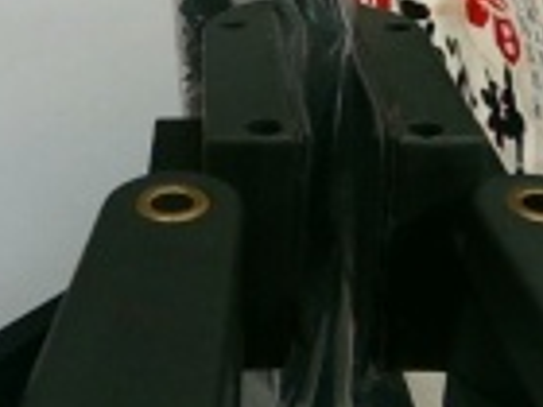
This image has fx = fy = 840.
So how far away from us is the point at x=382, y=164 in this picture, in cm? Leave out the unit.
9
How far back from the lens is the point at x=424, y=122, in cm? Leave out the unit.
9
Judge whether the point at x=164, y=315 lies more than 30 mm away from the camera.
Yes.
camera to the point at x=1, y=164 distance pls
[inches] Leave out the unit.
11
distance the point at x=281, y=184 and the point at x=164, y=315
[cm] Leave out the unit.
3
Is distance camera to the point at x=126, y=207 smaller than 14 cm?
Yes.
